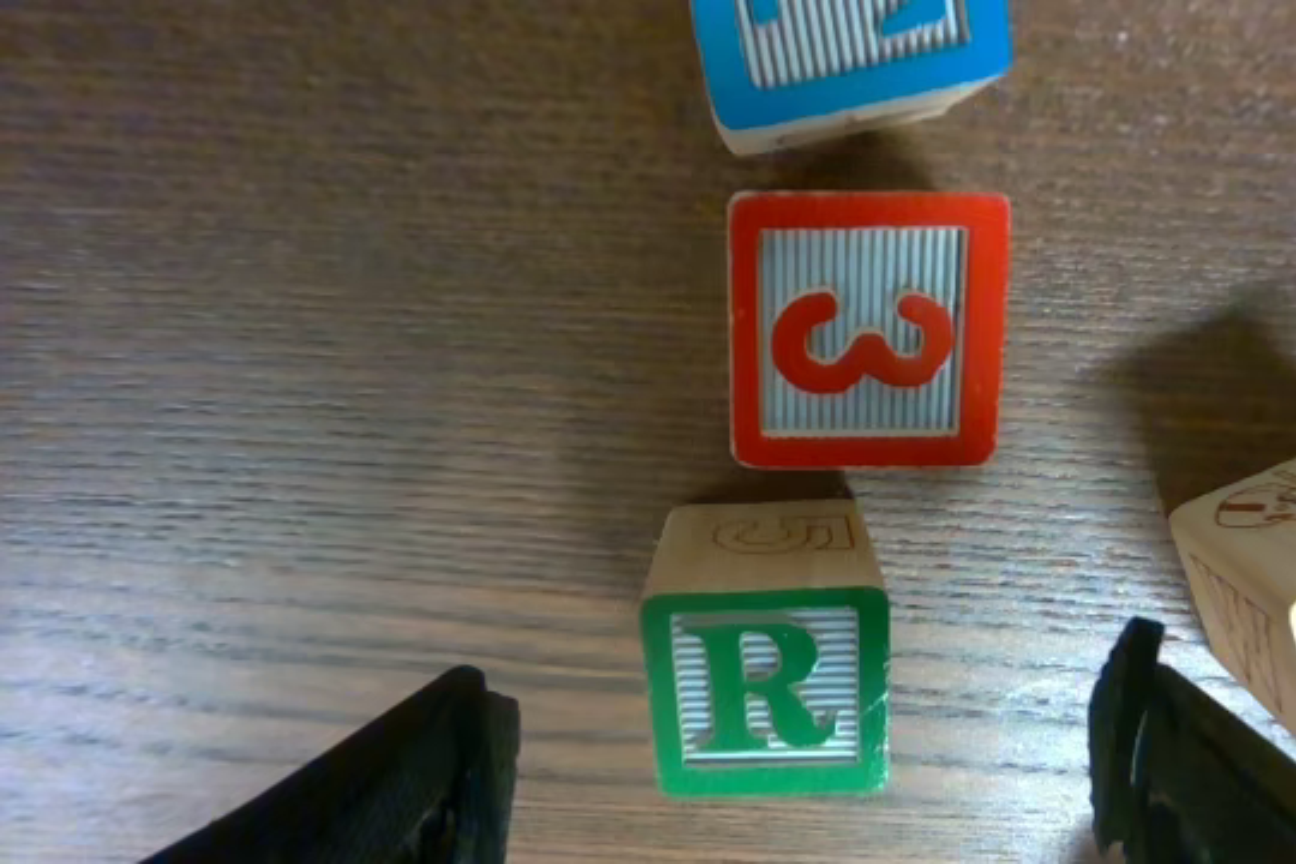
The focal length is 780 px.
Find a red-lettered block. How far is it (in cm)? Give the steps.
Position in the image: (867, 267)
Endpoints: (730, 330), (1004, 330)
Size in pixels = 1004 - 730 = 274 px
Real size ≈ 3.0 cm
Depth = focal length × real size / size in pixels = 780 × 3.0 / 274 = 8.5 cm
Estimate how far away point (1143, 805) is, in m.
0.082
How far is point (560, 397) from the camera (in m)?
0.120
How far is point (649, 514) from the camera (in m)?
0.125
